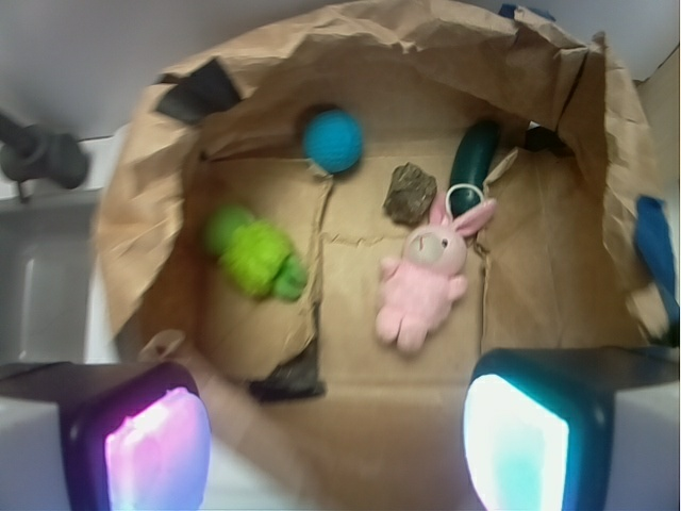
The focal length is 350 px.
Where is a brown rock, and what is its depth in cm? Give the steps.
Location: (410, 195)
Opposite edges: (401, 223), (420, 167)
Span in the image = √((420 − 401)² + (223 − 167)²) = 59 px
True span ≈ 3.8 cm
Depth = focal length × true span / span in the image = 350 × 3.8 / 59 = 22.5 cm
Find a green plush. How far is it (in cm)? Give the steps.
Location: (255, 257)
Opposite edges: (209, 224), (302, 291)
Span in the image = √((302 − 209)² + (291 − 224)²) = 115 px
True span ≈ 7.4 cm
Depth = focal length × true span / span in the image = 350 × 7.4 / 115 = 22.5 cm
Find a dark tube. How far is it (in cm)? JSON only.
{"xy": [471, 157], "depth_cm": 22.9}
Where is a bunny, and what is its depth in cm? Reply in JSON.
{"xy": [420, 282], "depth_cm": 20.4}
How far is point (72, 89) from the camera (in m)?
0.24
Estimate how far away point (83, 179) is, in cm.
28.9
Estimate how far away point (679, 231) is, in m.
0.23
